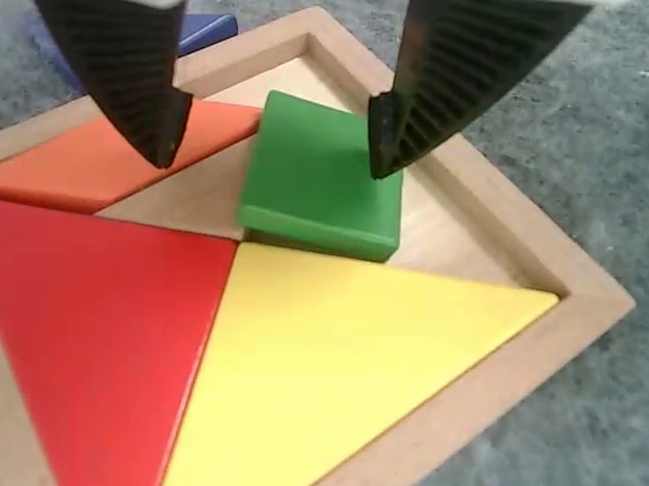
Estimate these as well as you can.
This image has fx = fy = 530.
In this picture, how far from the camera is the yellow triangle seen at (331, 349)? 11.2 centimeters
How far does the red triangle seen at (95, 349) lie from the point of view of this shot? 10.9 centimeters
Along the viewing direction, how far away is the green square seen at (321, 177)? 12.7 centimeters
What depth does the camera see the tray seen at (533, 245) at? 12.5 centimeters
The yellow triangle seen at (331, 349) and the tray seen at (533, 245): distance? 5.4 centimeters
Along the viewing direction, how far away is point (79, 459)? 9.7 centimeters
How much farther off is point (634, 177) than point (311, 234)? 2.4 centimeters
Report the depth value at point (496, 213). 13.1 centimeters
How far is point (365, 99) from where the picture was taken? 15.2 centimeters
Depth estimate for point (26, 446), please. 9.6 centimeters
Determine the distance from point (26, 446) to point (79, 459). 1.0 centimeters
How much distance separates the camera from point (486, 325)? 11.7 centimeters
